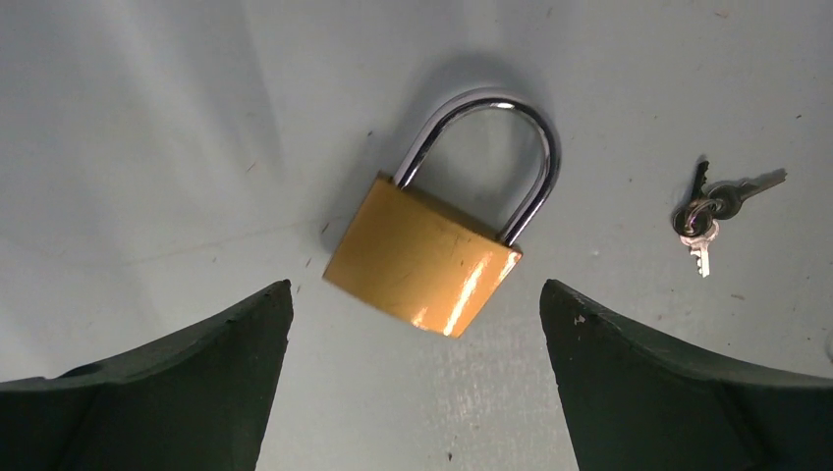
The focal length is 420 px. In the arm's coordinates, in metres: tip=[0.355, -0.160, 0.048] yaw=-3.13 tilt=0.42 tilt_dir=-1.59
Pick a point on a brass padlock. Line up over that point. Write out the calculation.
Brass padlock: at (423, 262)
Where the gripper would land: (415, 266)
Offset right in the picture ≈ 0.003 m
Offset up in the picture ≈ 0.002 m
Picture right, in the arm's axes = (cos(yaw), sin(yaw)) = (cos(-3.13), sin(-3.13)) = (-1.000, -0.012)
Picture up, in the arm's axes = (-sin(yaw), cos(yaw)) = (0.012, -1.000)
Move = offset right × picture right + offset up × picture up = 0.003 × (-1.000, -0.012) + 0.002 × (0.012, -1.000) = (-0.003, -0.002) m
Target = tip + move = (0.355, -0.160) + (-0.003, -0.002) = (0.352, -0.162) m
Distance to move = √((-0.003)² + (-0.002)²) = 0.004 m
Lined up before moving (within 0.02 m)? 0.004 < 0.02, so yes
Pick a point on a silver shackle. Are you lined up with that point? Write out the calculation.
Silver shackle: at (481, 98)
Where the gripper would land: (415, 266)
Offset right in the picture ≈ 0.025 m
Offset up in the picture ≈ 0.061 m
Picture right, in the arm's axes = (cos(yaw), sin(yaw)) = (cos(-3.13), sin(-3.13)) = (-1.000, -0.012)
Picture up, in the arm's axes = (-sin(yaw), cos(yaw)) = (0.012, -1.000)
Move = offset right × picture right + offset up × picture up = 0.025 × (-1.000, -0.012) + 0.061 × (0.012, -1.000) = (-0.024, -0.061) m
Target = tip + move = (0.355, -0.160) + (-0.024, -0.061) = (0.331, -0.221) m
Distance to move = √((-0.024)² + (-0.061)²) = 0.066 m
Lined up (within 0.02 m)? 0.066 ≥ 0.02, so no
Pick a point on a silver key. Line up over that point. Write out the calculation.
Silver key: at (698, 242)
Where the gripper would land: (415, 266)
Offset right in the picture ≈ 0.123 m
Offset up in the picture ≈ 0.000 m
Picture right, in the arm's axes = (cos(yaw), sin(yaw)) = (cos(-3.13), sin(-3.13)) = (-1.000, -0.012)
Picture up, in the arm's axes = (-sin(yaw), cos(yaw)) = (0.012, -1.000)
Move = offset right × picture right + offset up × picture up = 0.123 × (-1.000, -0.012) + 0.000 × (0.012, -1.000) = (-0.123, -0.001) m
Target = tip + move = (0.355, -0.160) + (-0.123, -0.001) = (0.232, -0.161) m
Distance to move = √((-0.123)² + (-0.001)²) = 0.123 m
Lined up before moving (within 0.02 m)? 0.123 ≥ 0.02, so no
